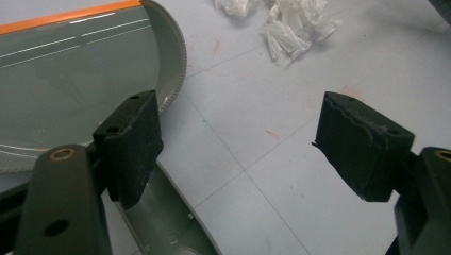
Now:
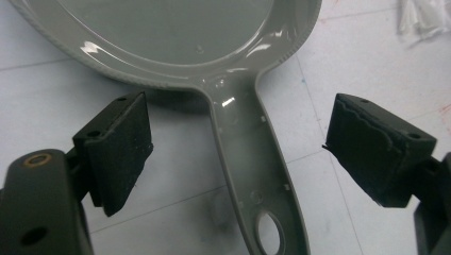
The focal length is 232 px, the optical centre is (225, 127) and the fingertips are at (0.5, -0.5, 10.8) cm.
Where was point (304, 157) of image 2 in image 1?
[225, 185]
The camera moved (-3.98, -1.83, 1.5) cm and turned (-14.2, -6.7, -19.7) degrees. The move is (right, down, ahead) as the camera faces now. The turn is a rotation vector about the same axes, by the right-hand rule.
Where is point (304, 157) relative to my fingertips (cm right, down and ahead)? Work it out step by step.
Same point in image 1: (225, 185)
Lens distortion: small
With the camera's turn undone = (225, 185) rotated by (14.2, 6.7, 19.7) degrees = (242, 129)
Shift in x = 242 - 304 = -62 px
Pixels from centre = 242 - 225 = 17 px
Depth = (focal length * move right - pixels from centre * move ahead) / shift = (232 * (-3.98) - 17 * 1.5) / (-62) = (-923.36 - 25.5) / (-62) = -948.86 / (-62) = 15.3 cm
Right of the camera = (x - centre x) * depth / focal length = (304 - 225) * 15.3 / 232 = 5.2 cm
Down from the camera = (y - centre y) * depth / focal length = (157 - 127) * 15.3 / 232 = 2.0 cm
From the fingertips = (right, down, depth) - fingertips = (5.2, 2.0, 15.3) - (0.5, -0.5, 10.8) = (4.7, 2.5, 4.5) cm
Is that point where the fingertips would close? no
